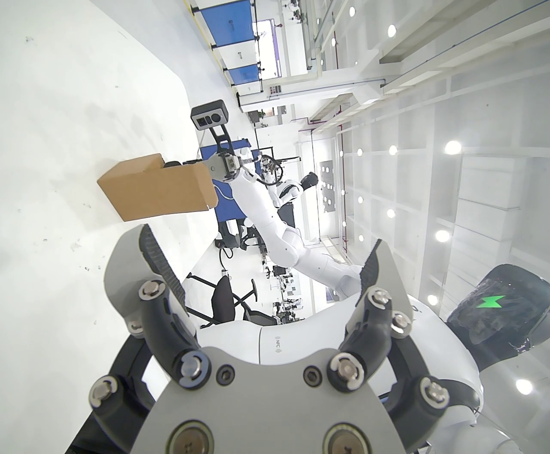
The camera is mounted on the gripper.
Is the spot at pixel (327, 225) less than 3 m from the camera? Nope
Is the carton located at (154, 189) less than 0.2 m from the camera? Nope
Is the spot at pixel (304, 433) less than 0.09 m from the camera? Yep
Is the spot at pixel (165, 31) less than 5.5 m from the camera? Yep
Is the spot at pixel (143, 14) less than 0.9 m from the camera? Nope
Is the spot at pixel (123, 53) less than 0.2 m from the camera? Nope
